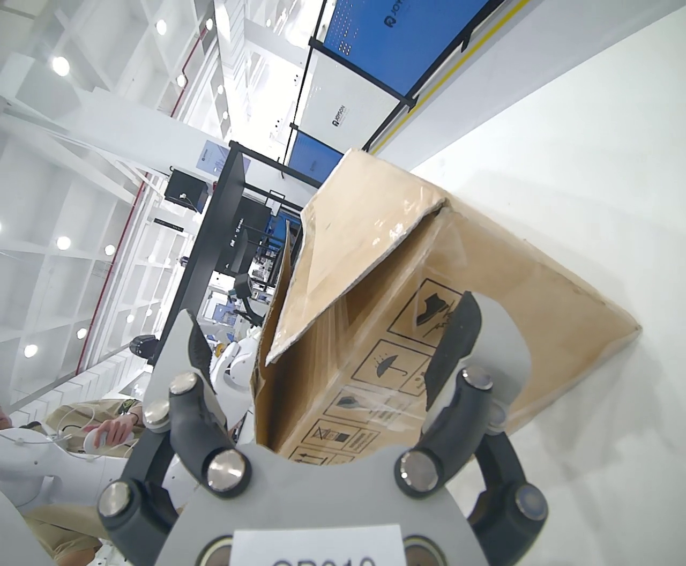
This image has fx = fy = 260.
Tell me: the spot at (329,122) or the spot at (371,60), which is nearer the camera? Answer in a sentence.
That's the spot at (371,60).
Okay, the spot at (592,518) versus the spot at (396,95): which one's closer to the camera? Answer in a sentence.
The spot at (592,518) is closest.
What distance is there between the spot at (399,92) and the spot at (592,518)? Tell me briefly.
Roughly 3.24 m.
Checking: how far is the spot at (354,83) from my camera right now? Answer in a sentence.
The spot at (354,83) sits about 2.58 m away.
